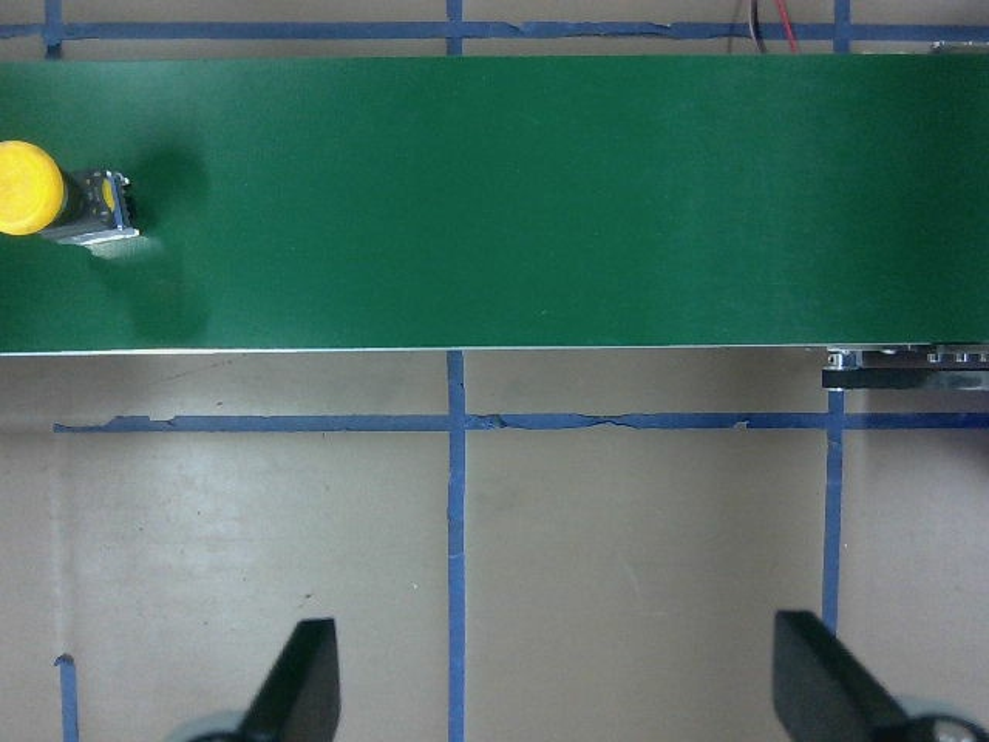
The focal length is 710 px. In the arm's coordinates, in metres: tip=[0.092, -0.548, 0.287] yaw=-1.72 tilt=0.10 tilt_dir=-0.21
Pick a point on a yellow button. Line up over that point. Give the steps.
Yellow button: pixel (33, 186)
Where the gripper would land: (516, 466)
Error right in the picture ≈ -0.211 m
Error up in the picture ≈ 0.144 m
Picture right, in the arm's axes = (cos(yaw), sin(yaw)) = (cos(-1.72), sin(-1.72)) = (-0.149, -0.989)
Picture up, in the arm's axes = (-sin(yaw), cos(yaw)) = (0.989, -0.149)
Move = error right · picture right + error up · picture up = -0.211 · (-0.149, -0.989) + 0.144 · (0.989, -0.149) = (0.174, 0.187) m
Target = tip + move = (0.092, -0.548) + (0.174, 0.187) = (0.266, -0.361) m
Length of the move = √(0.174² + 0.187²) = 0.255 m
Lined up before the move (within 0.02 m)? 0.255 ≥ 0.02, so no
